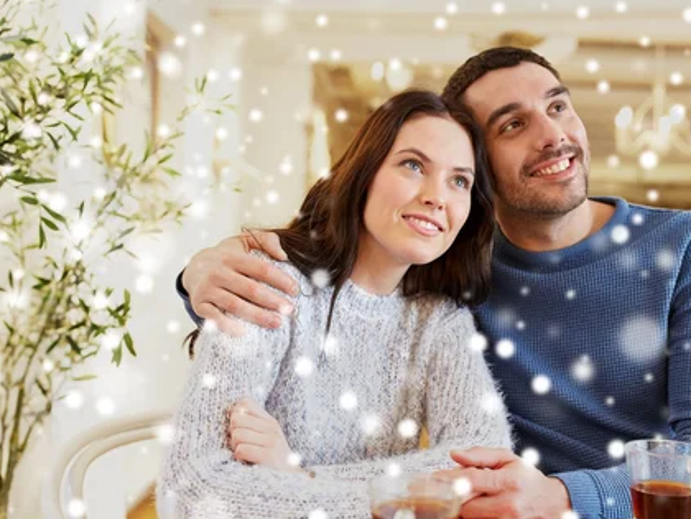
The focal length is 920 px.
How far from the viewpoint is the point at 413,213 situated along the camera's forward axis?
1295 mm

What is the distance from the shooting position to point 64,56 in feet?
6.91

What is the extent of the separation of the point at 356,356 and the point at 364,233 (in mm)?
195

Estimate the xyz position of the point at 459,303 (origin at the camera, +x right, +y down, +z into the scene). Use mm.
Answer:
(177, 69, 1417)

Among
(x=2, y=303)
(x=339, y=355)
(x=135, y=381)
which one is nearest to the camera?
(x=339, y=355)

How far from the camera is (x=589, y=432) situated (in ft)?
4.54

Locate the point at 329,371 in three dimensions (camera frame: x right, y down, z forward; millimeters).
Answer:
(-22, 160, 1314)

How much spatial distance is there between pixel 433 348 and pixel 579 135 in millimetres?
453

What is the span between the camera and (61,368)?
207cm

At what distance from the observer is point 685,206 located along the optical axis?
12.3 metres

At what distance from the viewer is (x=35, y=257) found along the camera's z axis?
2.15 m

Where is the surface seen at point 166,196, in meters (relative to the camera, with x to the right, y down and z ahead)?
(-0.70, -0.24, 3.64)

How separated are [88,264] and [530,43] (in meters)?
3.10

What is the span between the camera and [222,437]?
1115 millimetres

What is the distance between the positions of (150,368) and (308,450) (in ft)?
8.07

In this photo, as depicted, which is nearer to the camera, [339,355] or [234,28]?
[339,355]

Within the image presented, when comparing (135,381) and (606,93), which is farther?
(606,93)

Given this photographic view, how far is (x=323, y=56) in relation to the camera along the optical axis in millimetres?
5388

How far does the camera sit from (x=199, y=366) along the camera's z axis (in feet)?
3.79

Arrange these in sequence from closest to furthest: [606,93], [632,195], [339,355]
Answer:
[339,355] < [606,93] < [632,195]

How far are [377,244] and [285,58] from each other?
4302mm

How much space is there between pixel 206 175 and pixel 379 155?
313cm

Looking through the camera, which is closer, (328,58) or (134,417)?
(134,417)
